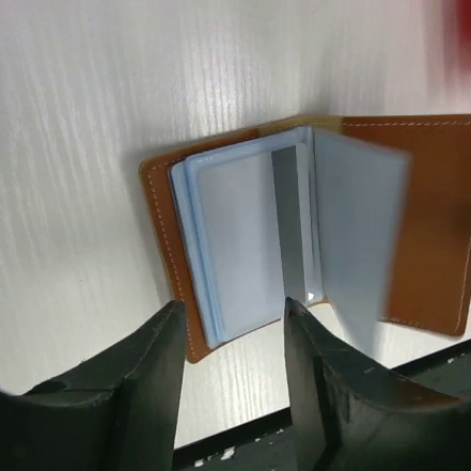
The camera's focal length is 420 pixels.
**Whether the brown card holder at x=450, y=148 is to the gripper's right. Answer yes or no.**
Yes.

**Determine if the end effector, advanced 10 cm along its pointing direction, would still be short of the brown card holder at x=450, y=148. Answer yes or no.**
No.

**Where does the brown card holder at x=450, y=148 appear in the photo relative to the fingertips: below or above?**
Above.

